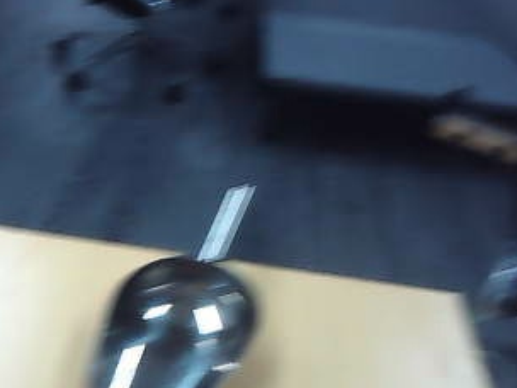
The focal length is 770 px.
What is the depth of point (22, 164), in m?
2.58
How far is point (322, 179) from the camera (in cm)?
267.3
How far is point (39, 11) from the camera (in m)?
3.95
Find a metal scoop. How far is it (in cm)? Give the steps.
Location: (184, 315)
Opposite edges: (122, 285), (249, 339)
Apparent span = √((249 − 122)² + (339 − 285)²) = 138 px
True span ≈ 11.5 cm
Distance = focal length × true span ÷ apparent span = 770 × 11.5 ÷ 138 = 64.2 cm
